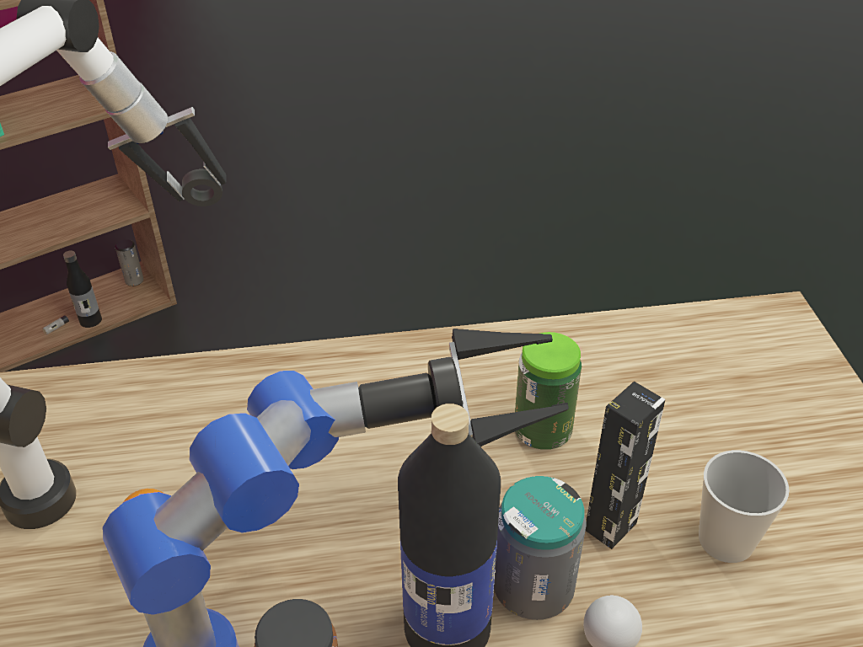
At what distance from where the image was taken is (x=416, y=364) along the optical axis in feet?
4.074

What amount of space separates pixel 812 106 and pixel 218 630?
3.257 meters

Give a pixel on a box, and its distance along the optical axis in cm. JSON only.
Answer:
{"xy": [623, 462], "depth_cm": 93.5}

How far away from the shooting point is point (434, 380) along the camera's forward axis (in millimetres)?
934

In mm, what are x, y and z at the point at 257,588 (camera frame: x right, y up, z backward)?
(-183, -278, -992)

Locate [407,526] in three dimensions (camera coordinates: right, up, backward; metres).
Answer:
(-0.020, -0.173, -0.804)

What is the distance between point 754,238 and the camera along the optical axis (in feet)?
9.532

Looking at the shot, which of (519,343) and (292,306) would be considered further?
(292,306)

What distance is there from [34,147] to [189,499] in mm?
2913

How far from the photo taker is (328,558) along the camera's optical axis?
1.019 meters

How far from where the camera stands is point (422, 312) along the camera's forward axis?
265.6 centimetres

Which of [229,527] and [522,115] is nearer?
[229,527]

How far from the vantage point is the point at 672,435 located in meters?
1.148

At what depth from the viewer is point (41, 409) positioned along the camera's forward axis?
0.989m

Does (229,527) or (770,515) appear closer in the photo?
(229,527)

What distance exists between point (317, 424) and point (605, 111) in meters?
2.823

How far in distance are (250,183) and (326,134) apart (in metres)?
0.387

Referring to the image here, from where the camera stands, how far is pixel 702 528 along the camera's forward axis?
101.1 centimetres
